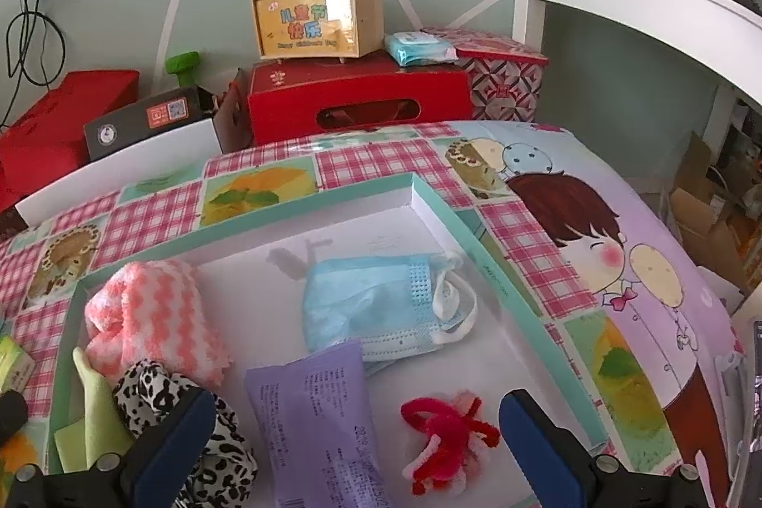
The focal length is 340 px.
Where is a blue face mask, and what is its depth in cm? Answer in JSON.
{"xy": [377, 309], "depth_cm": 18.0}
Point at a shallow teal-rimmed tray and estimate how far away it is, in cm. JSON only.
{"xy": [263, 322], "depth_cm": 21.0}
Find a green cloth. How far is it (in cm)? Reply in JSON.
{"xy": [93, 409], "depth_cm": 12.5}
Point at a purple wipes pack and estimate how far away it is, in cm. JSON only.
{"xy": [327, 448], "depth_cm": 14.2}
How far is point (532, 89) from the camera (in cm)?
49.6
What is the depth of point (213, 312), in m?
0.22
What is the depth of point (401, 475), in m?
0.15
